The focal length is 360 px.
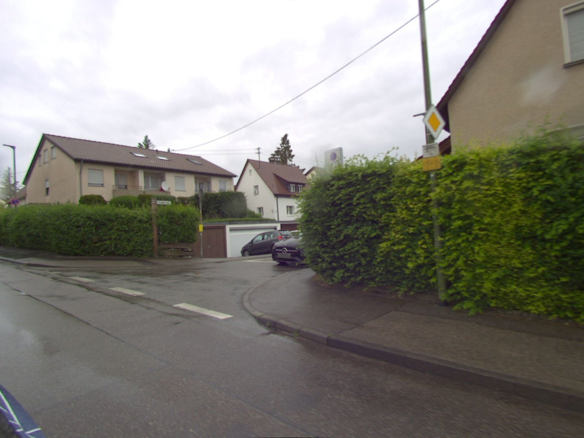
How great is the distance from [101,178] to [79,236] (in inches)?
580

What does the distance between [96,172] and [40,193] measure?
320 inches

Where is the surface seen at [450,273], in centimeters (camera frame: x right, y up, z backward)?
(245, -82, -562)

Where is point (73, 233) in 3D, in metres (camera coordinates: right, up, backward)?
(-9.45, -0.62, -15.82)

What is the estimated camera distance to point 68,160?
28.2 meters

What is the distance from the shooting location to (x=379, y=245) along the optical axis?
6507mm

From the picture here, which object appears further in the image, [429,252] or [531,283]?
[429,252]

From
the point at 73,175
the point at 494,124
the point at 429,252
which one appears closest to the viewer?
the point at 429,252

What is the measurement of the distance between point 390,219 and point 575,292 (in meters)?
2.72

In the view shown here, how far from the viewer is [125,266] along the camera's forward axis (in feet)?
46.4

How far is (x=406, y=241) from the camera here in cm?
625

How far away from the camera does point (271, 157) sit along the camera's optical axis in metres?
72.5

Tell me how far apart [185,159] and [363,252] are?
3762 centimetres

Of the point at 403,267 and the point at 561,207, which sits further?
the point at 403,267

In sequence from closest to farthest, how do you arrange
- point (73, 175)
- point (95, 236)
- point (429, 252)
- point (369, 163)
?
point (429, 252) → point (369, 163) → point (95, 236) → point (73, 175)

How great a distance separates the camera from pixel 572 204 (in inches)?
179

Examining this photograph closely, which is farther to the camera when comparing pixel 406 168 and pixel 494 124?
pixel 494 124

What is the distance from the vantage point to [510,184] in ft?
16.6

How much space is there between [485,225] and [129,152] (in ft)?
120

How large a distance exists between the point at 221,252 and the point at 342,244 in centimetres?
1751

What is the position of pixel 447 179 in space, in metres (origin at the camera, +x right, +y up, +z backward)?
(2.43, 0.60, -5.68)

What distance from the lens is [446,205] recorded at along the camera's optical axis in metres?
5.73

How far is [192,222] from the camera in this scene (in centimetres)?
1665
